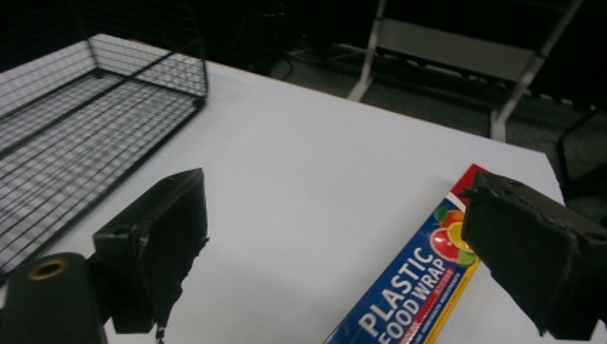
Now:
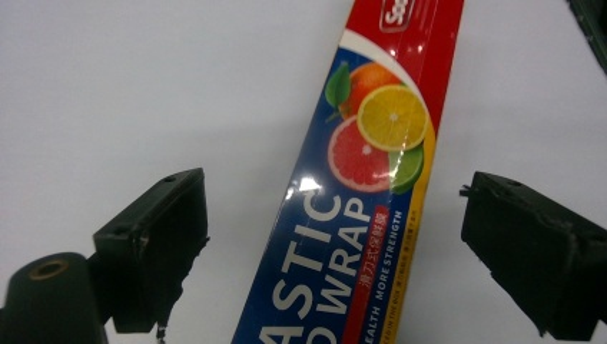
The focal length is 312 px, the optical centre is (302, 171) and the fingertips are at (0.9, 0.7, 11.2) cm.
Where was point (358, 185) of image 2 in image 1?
[442, 255]
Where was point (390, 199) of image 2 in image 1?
[455, 267]
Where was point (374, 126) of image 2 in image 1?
[455, 236]
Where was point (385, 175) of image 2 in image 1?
[455, 256]
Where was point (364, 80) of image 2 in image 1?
[454, 216]
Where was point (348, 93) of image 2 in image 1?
[446, 218]
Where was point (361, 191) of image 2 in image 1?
[443, 258]
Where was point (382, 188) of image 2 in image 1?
[453, 261]
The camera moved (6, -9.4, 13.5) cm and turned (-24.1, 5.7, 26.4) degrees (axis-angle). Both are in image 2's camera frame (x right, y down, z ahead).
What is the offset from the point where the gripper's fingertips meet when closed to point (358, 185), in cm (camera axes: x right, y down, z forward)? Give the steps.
In image 1: (442, 255)
Lens distortion: small
Without the rotation = (442, 255) rotated by (24.1, -5.7, -26.4) degrees = (401, 63)
Disparity in y = 63 - 185 = -122 px
Pixels from centre = 63 - 171 = -108 px
Depth = (focal length * move down - pixels from centre * move ahead) / disparity = (312 * (-9.4) - (-108) * 13.5) / (-122) = (-2932.8 - (-1458)) / (-122) = -1474.8 / (-122) = 12.1 cm
Right of the camera = (x - centre x) * depth / focal length = (358 - 302) * 12.1 / 312 = 2.2 cm
Down from the camera = (y - centre y) * depth / focal length = (185 - 171) * 12.1 / 312 = 0.5 cm
From the fingertips = (right, down, depth) - fingertips = (2.2, 0.5, 12.1) - (0.9, 0.7, 11.2) = (1.3, -0.2, 0.9) cm
Between the fingers? maybe
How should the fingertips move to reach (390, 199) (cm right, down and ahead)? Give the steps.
In image 1: (455, 267)
Lens distortion: small
Without the rotation = (455, 267) rotated by (24.1, -5.7, -26.4) degrees = (415, 68)
Disparity in y = 68 - 199 = -131 px
Pixels from centre = 68 - 171 = -103 px
Depth = (focal length * move down - pixels from centre * move ahead) / disparity = (312 * (-9.4) - (-103) * 13.5) / (-131) = (-2932.8 - (-1390.5)) / (-131) = -1542.3 / (-131) = 11.8 cm
Right of the camera = (x - centre x) * depth / focal length = (390 - 302) * 11.8 / 312 = 3.3 cm
Down from the camera = (y - centre y) * depth / focal length = (199 - 171) * 11.8 / 312 = 1.1 cm
From the fingertips = (right, down, depth) - fingertips = (3.3, 1.1, 11.8) - (0.9, 0.7, 11.2) = (2.4, 0.4, 0.6) cm
Between the fingers? maybe
